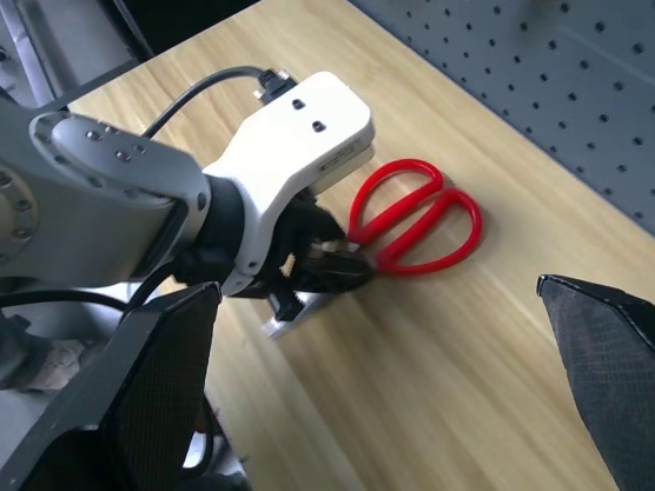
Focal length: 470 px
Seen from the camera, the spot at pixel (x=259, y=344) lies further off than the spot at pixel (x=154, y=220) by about 12.0 centimetres.
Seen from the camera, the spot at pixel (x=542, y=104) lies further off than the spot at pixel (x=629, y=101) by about 6.1 centimetres.
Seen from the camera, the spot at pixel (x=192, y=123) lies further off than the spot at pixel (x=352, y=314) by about 12.0 centimetres.
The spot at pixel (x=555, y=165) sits 33.3 centimetres from the camera.
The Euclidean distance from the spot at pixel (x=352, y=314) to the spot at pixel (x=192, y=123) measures 24.0 centimetres.
